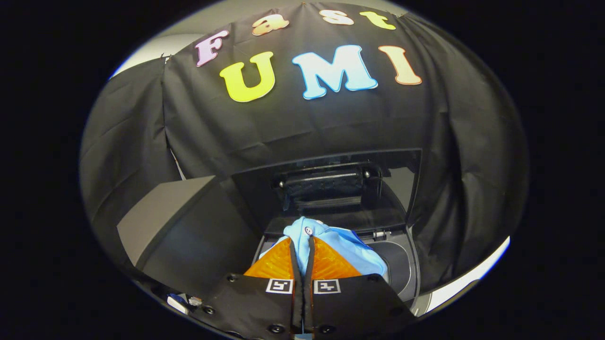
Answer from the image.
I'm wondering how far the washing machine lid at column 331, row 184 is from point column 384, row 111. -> Approximately 60.0cm.
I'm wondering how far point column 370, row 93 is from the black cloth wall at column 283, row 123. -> Approximately 46.6cm.
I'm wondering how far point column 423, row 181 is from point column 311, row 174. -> Approximately 90.9cm.
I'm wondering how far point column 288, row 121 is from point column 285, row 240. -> Approximately 70.0cm.
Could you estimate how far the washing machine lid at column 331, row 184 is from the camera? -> Approximately 26.5cm.
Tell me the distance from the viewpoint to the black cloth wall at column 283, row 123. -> Approximately 72.5cm.
